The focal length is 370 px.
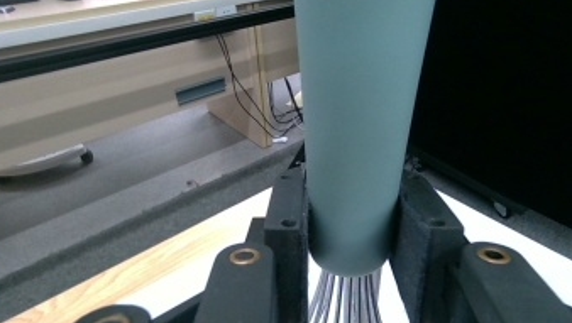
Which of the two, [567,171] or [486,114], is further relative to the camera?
[486,114]

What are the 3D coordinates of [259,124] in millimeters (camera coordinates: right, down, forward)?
(-116, -168, 1691)

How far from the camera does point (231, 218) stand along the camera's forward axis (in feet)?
1.735

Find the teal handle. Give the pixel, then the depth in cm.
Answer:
(357,119), 7.2 cm

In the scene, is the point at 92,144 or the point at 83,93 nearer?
the point at 83,93

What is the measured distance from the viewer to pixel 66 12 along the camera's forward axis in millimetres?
1106

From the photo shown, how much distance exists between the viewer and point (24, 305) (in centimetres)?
114.6

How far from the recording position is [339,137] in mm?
74

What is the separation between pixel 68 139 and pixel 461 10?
1318mm

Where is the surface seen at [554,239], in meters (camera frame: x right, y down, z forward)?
(1.007, 0.291, 1.295)

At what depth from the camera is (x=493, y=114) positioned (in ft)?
3.646

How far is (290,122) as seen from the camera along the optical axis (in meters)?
1.939

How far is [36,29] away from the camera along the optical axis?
3.430ft

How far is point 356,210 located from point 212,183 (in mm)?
1547

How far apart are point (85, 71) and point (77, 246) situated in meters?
0.609

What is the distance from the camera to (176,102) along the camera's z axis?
1442 millimetres

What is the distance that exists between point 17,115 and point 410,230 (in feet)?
4.531

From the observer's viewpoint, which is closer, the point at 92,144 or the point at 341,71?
the point at 341,71
